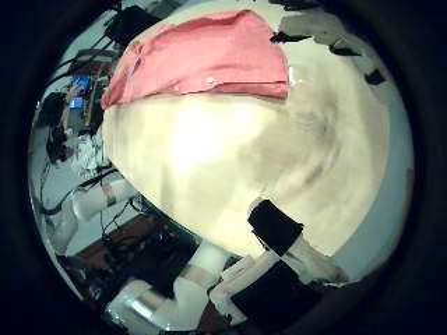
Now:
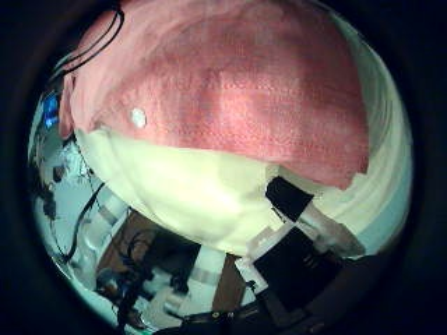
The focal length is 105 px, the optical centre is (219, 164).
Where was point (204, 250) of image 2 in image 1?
[204, 247]
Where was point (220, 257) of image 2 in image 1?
[220, 257]
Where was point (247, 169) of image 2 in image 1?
[255, 109]
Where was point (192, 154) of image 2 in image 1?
[229, 104]
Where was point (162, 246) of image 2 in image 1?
[156, 238]
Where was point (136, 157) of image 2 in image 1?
[188, 113]
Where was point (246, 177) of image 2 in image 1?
[255, 114]
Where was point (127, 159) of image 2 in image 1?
[177, 118]
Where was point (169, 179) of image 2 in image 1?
[208, 124]
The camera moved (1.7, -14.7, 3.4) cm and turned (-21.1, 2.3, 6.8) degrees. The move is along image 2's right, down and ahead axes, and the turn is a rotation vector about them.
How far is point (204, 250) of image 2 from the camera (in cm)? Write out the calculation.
Match in image 1: (204, 247)
Lens distortion: too large to triangulate
Depth: about 28.4 cm
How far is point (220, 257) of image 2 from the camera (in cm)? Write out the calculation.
Match in image 1: (220, 257)
Lens distortion: too large to triangulate
Depth: about 27.2 cm
